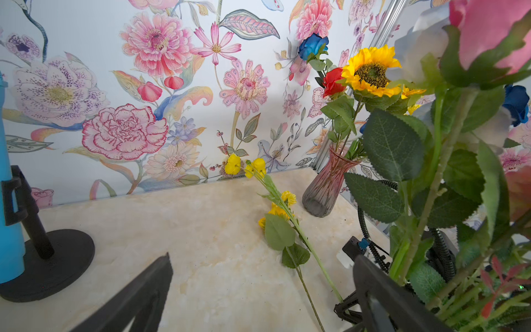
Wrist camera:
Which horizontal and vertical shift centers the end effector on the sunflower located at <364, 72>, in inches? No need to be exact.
6 inches to the right, then 3 inches up
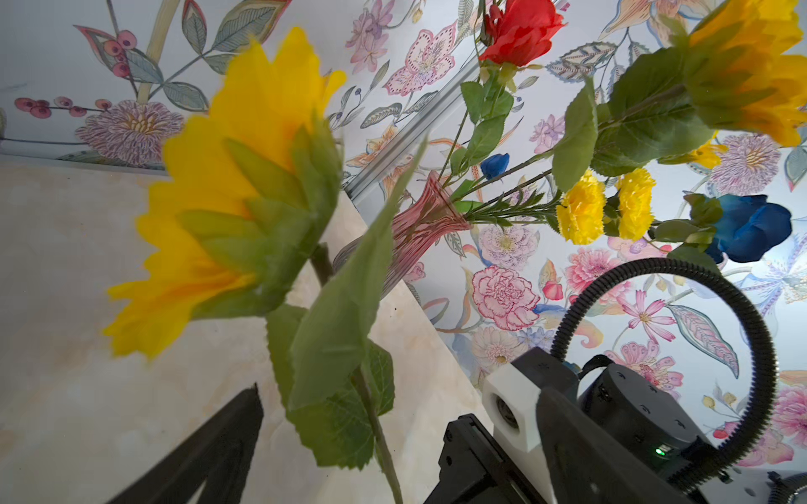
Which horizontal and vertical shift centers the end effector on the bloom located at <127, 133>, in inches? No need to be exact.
11 inches to the left, then 2 inches up
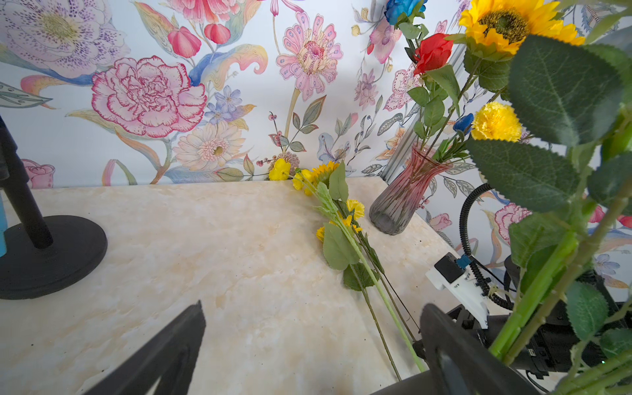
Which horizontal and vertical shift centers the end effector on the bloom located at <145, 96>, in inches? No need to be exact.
11 inches to the left, then 2 inches up
